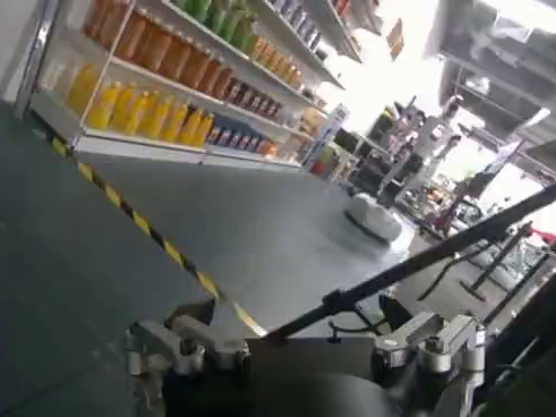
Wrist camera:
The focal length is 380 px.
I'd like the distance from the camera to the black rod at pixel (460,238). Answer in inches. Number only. 20.3
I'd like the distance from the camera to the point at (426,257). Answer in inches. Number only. 21.2
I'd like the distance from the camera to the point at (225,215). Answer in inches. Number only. 82.7
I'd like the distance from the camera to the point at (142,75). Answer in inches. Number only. 76.9
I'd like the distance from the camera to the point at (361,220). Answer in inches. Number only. 155.5
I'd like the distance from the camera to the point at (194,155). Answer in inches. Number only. 105.3
